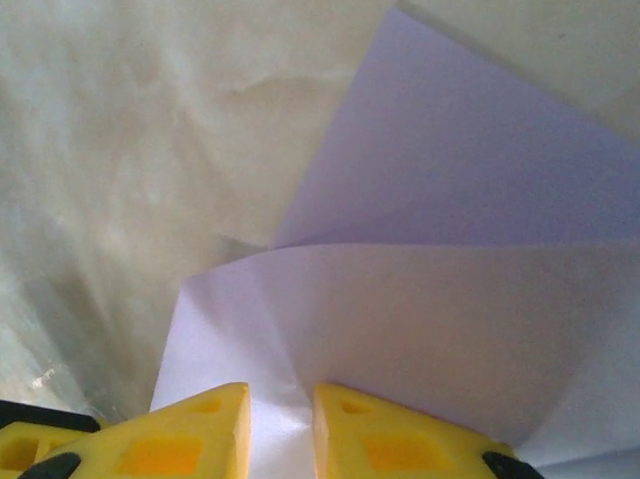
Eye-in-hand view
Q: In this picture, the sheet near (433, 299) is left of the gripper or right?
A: right
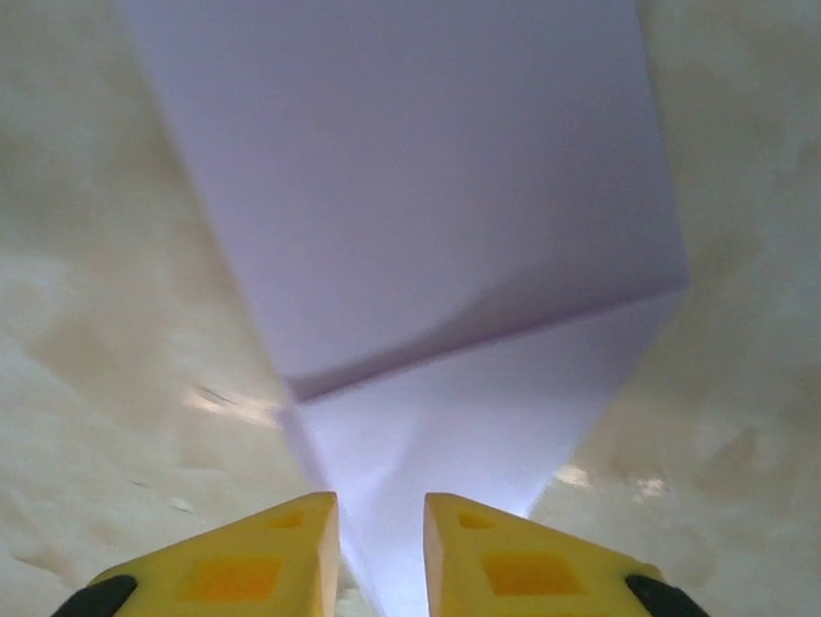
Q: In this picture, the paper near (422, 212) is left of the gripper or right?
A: right
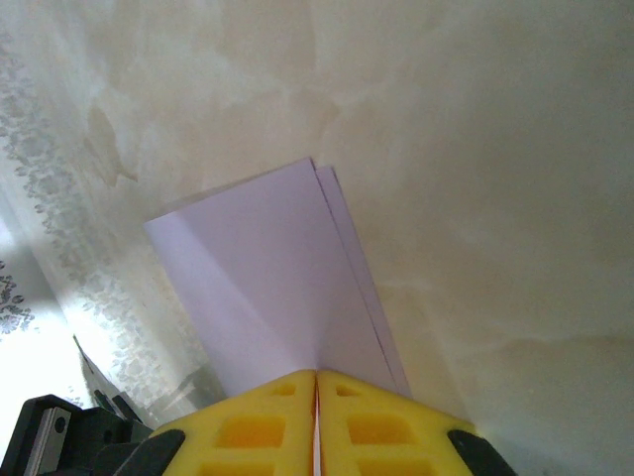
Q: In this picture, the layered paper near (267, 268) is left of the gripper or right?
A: left
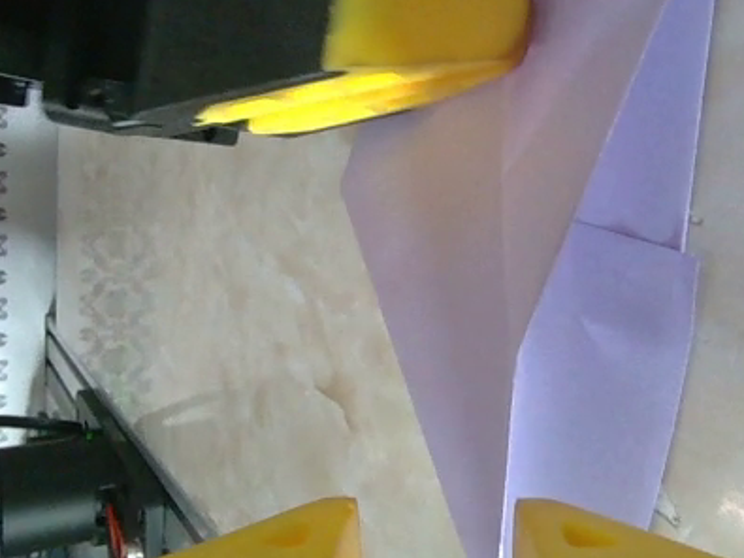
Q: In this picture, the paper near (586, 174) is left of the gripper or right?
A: right
